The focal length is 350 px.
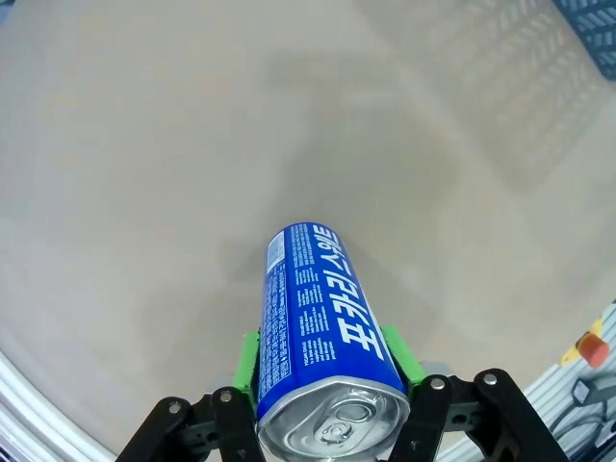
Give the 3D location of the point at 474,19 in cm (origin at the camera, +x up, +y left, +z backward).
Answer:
(15.7, -10.8, -18.4)

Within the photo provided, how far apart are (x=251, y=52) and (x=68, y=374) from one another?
0.33 m

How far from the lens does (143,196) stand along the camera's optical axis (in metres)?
0.22

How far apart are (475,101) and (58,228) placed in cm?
32.2

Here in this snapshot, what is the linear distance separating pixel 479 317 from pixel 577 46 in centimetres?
23.8

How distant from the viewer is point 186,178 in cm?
21.5

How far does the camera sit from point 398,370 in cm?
11.5

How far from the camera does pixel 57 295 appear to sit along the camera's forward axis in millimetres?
239

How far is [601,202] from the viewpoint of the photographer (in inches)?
8.79

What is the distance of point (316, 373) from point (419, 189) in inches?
6.25

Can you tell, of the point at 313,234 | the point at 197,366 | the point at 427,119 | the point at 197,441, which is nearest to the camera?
the point at 197,441

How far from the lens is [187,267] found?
234 millimetres

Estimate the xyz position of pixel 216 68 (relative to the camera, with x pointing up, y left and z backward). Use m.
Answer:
(0.114, 0.063, -0.194)

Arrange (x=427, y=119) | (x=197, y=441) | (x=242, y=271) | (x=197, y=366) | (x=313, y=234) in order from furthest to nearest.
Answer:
(x=197, y=366) > (x=242, y=271) > (x=427, y=119) > (x=313, y=234) > (x=197, y=441)

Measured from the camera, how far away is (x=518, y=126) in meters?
0.21

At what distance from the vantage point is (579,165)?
0.701 feet

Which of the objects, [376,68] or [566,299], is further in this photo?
[566,299]

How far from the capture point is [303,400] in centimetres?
9.6

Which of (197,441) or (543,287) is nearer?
(197,441)

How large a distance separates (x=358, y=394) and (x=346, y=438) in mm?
23

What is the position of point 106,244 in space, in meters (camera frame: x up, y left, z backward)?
(0.003, 0.155, -0.227)

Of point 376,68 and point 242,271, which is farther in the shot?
point 242,271

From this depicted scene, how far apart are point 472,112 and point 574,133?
0.10 metres
